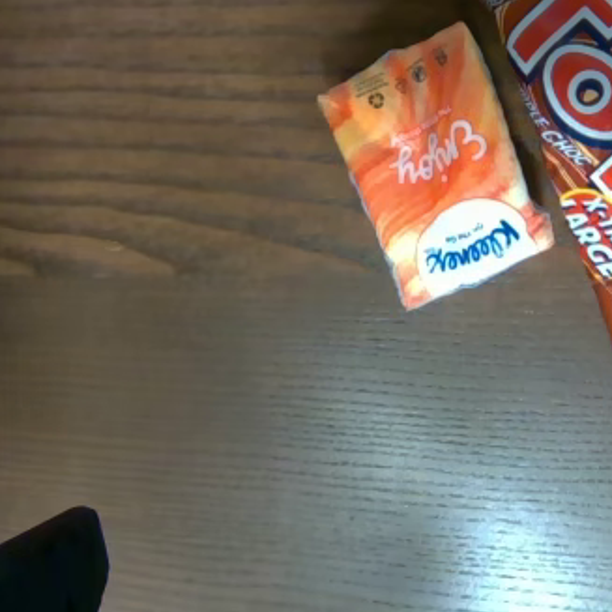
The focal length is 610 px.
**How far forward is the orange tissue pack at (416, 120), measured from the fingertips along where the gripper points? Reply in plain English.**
Ignoring sideways offset, the orange tissue pack is ahead of the fingertips along the gripper's pointing direction by 4.8 inches.

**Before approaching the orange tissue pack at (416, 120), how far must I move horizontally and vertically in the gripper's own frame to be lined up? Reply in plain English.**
The alignment correction needed for the orange tissue pack at (416, 120) in the tool frame is 0.3 inches to the right and 1.9 inches up.

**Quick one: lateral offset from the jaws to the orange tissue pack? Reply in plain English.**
The off-center distance of the orange tissue pack from the gripper centerline is 0.3 inches to the right.

